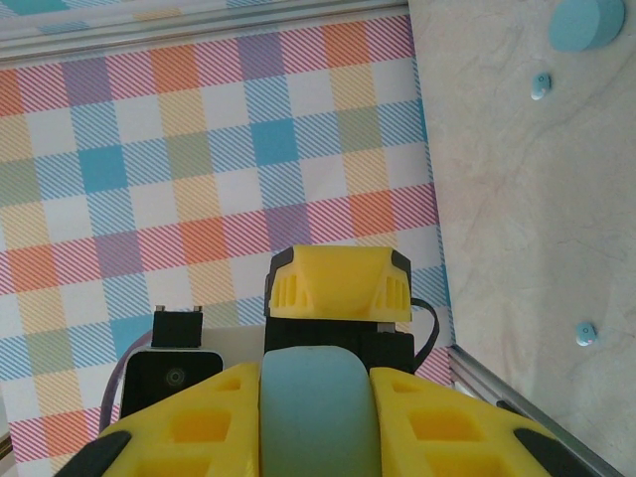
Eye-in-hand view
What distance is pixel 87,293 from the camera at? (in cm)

80.0 centimetres

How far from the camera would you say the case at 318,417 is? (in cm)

7.3 centimetres

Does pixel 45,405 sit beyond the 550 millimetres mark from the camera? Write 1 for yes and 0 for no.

1

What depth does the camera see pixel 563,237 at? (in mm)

410 millimetres

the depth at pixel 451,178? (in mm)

669 millimetres

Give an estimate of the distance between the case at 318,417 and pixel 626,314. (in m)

0.390 metres

